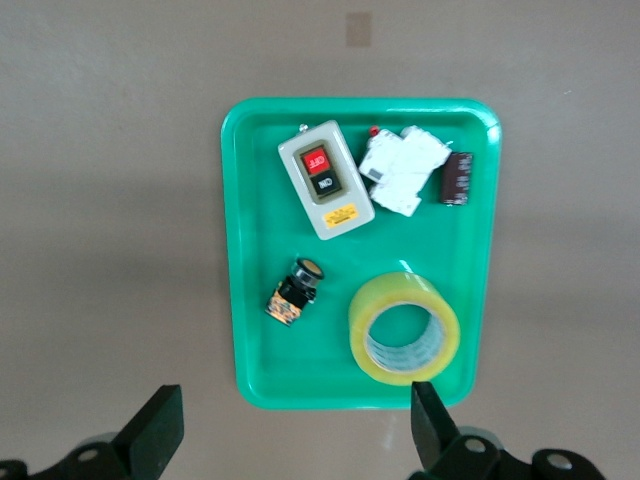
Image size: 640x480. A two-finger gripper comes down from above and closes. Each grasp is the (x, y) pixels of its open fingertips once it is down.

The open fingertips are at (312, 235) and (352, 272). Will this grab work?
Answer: No

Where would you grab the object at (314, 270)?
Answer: [[273, 273], [319, 302]]

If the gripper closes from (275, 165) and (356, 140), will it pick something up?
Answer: Yes

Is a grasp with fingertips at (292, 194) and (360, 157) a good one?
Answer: Yes

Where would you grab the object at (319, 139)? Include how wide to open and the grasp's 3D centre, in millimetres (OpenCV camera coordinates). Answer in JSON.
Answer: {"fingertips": [[289, 195], [365, 162]], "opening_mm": 80, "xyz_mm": [4, -63, 376]}

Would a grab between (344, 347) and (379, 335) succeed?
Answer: Yes

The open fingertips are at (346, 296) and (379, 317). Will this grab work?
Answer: Yes

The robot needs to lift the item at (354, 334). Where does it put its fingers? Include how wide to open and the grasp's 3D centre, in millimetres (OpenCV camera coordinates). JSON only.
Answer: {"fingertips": [[419, 316], [456, 301]], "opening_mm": 42, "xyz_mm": [123, 70, 415]}

